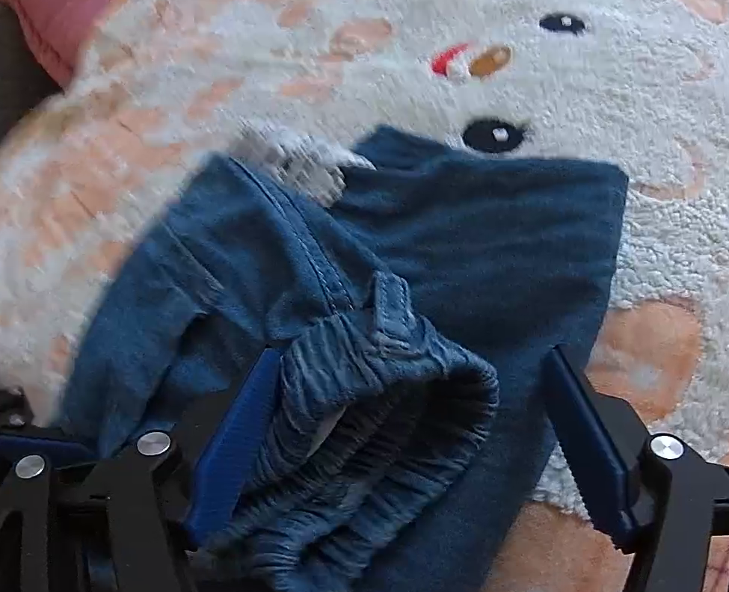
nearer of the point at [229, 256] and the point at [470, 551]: point at [470, 551]
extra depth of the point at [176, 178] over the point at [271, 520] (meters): 0.162
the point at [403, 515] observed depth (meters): 0.116
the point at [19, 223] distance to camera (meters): 0.346
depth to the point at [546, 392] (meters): 0.106
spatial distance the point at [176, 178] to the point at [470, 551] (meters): 0.269
